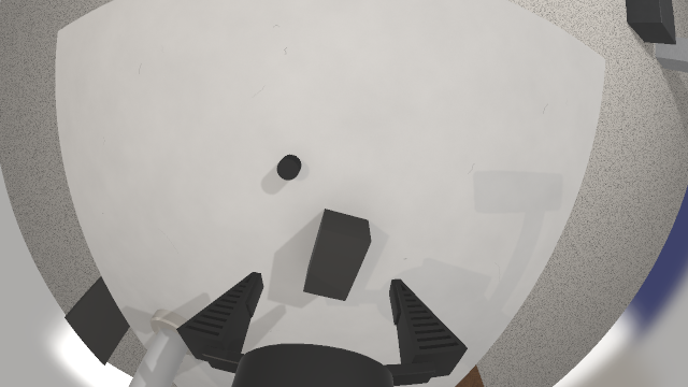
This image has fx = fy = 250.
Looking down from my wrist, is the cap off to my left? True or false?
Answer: true
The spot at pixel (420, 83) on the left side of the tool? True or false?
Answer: false
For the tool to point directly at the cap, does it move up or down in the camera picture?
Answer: up
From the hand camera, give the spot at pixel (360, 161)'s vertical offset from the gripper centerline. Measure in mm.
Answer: up by 60 mm
